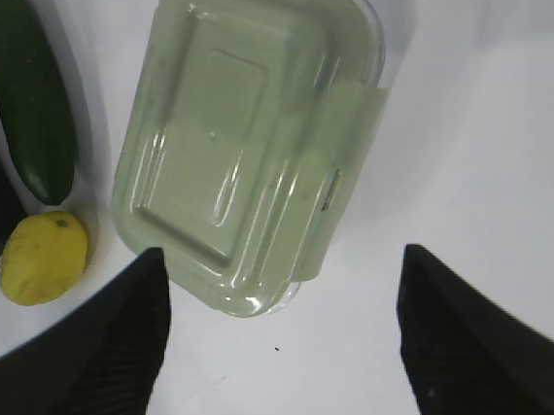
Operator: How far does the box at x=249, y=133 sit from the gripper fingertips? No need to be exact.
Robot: About 8 cm from the box.
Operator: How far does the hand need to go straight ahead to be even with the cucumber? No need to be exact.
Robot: Close to 18 cm.
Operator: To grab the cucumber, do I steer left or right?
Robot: The answer is left.
